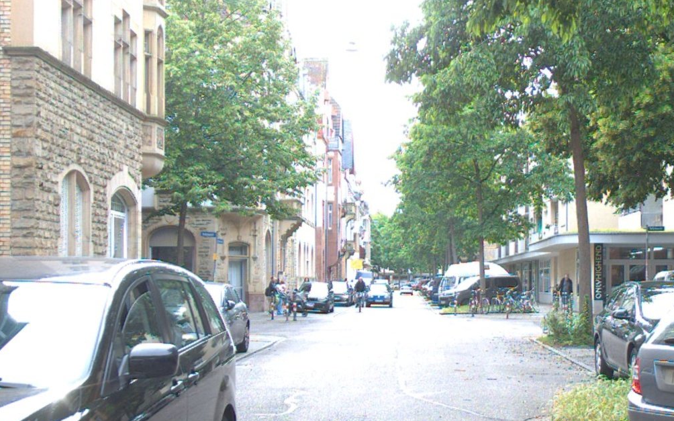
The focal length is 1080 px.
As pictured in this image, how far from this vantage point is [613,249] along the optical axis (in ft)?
173

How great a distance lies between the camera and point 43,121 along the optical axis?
21.0 metres

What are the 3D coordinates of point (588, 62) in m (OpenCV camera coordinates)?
(5.23, -2.96, 22.41)

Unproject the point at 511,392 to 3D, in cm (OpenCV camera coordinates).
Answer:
(232, 232, 1427)

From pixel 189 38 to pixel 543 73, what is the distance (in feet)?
61.3

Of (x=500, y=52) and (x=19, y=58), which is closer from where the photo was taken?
(x=19, y=58)

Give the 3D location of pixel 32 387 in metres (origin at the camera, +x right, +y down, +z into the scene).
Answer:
(-1.34, 0.75, 4.90)

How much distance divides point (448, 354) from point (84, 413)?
17.2 m

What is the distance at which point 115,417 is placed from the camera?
5.11 metres

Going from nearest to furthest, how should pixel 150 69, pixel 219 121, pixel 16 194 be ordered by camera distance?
pixel 16 194
pixel 150 69
pixel 219 121

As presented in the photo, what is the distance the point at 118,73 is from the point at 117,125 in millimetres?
1307

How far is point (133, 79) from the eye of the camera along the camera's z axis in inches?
1104

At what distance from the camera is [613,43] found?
2413 centimetres

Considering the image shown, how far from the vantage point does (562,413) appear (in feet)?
34.0

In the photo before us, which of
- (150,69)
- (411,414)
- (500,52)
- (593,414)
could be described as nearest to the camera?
(593,414)

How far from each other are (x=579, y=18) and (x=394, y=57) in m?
13.8

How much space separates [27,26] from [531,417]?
43.1ft

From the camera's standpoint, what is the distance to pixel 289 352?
2339 centimetres

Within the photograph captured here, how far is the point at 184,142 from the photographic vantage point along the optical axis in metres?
39.6

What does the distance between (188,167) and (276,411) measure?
27.3m

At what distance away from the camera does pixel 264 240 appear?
5208cm

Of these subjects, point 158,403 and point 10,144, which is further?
point 10,144

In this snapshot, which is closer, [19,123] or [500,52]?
[19,123]
